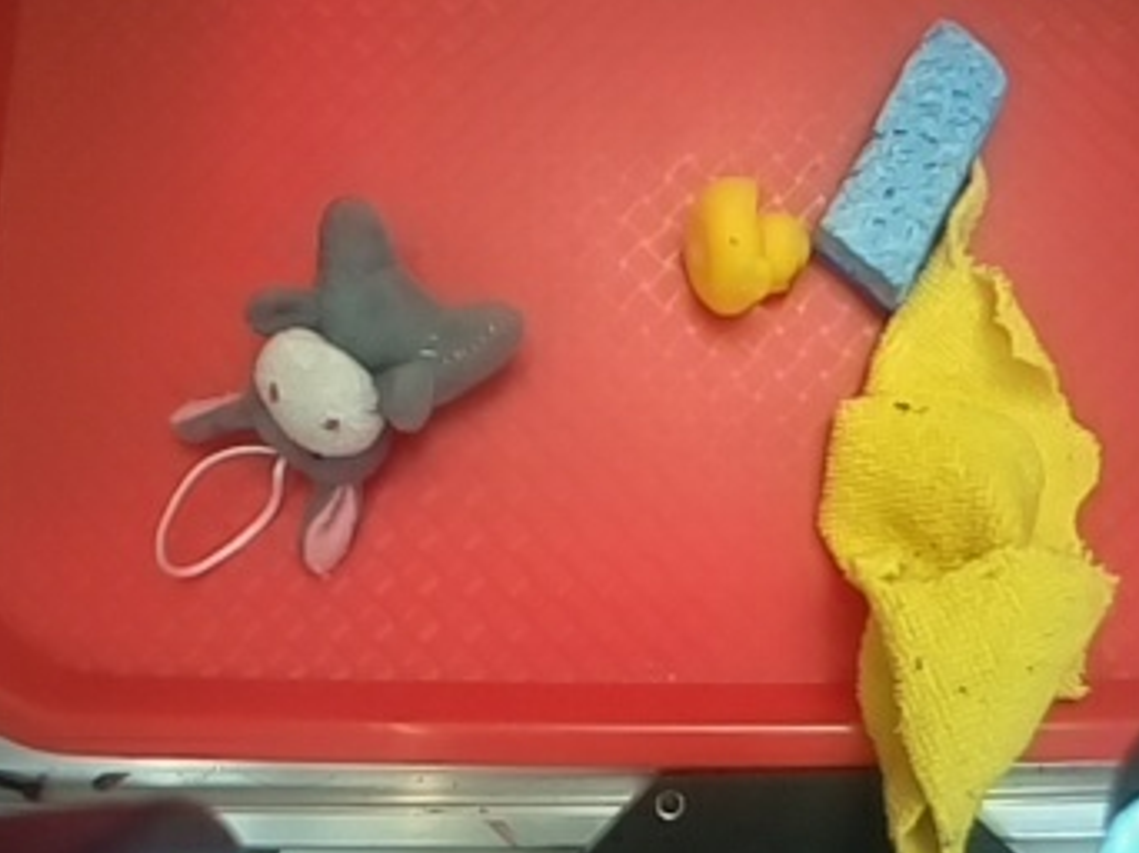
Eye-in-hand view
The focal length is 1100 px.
Prompt: Which side edge, left or right, would the yellow duck leave the frame through if it took the longest horizontal path out?
Response: left

Prompt: Leave the rightmost of the two items and take the other. Which one gets taken, the yellow duck or the grey plush mouse?
Response: the grey plush mouse

Prompt: If we keep only the pixel columns to the right of the grey plush mouse's center, is the blue sponge's center kept?
Response: yes

Prompt: Where would you grab the blue sponge, its left or right side, to pull it in toward the middle of the image?
Response: left

Prompt: Say the yellow cloth at column 967, row 534 is blown rightward. Does it drift toward the middle or the edge of the image?
Response: the edge

Prompt: To protect a centred gripper from the yellow cloth at column 967, row 534, on which side should a bumper pad go, right or left?
Response: right

